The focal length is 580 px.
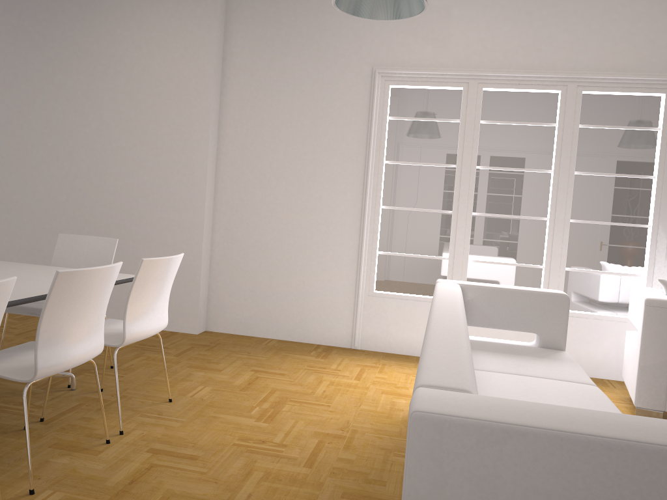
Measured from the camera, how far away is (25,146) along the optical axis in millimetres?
5624

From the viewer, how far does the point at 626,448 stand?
1.14 m

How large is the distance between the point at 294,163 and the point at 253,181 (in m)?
0.43

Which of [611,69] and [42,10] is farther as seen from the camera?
[42,10]

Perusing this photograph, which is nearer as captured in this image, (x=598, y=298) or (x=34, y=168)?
(x=598, y=298)

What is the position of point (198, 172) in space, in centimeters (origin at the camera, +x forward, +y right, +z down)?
(528, -123, -60)

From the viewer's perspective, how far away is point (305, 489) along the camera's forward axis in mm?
2575

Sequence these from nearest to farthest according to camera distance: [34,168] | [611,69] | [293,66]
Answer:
[611,69] < [293,66] < [34,168]

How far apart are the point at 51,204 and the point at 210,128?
5.84 feet

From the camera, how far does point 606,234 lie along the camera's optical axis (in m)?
4.83

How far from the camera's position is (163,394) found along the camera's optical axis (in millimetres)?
3664

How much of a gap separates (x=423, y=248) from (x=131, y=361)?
2.59 m

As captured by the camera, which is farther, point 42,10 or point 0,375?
point 42,10

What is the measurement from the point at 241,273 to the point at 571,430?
4.46 metres

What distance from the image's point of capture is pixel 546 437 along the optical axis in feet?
3.83

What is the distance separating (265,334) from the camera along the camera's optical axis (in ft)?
17.7

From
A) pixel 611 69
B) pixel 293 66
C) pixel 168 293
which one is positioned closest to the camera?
pixel 168 293

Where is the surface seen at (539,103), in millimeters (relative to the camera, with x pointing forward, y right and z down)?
(4893, 1741, -1136)

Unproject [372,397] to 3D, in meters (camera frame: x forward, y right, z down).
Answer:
(3.91, 0.26, 1.08)

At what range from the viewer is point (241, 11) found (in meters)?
5.33

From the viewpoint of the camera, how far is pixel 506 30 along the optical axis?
16.0 feet

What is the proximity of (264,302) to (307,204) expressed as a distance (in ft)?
3.29

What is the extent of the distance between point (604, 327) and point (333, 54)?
3.30m
